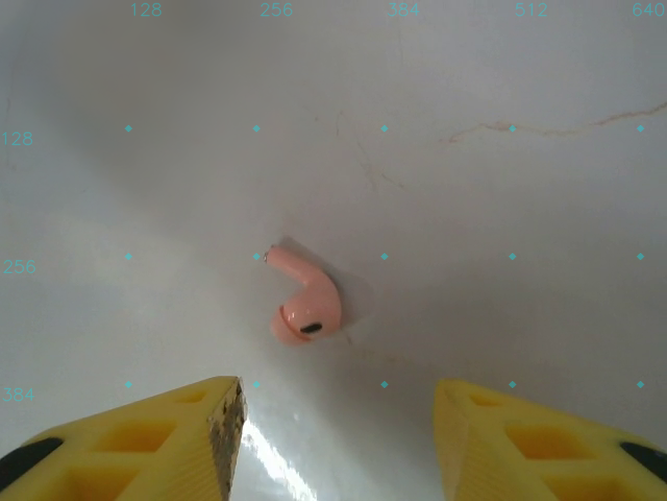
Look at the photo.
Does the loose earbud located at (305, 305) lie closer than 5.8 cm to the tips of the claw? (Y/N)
Y.
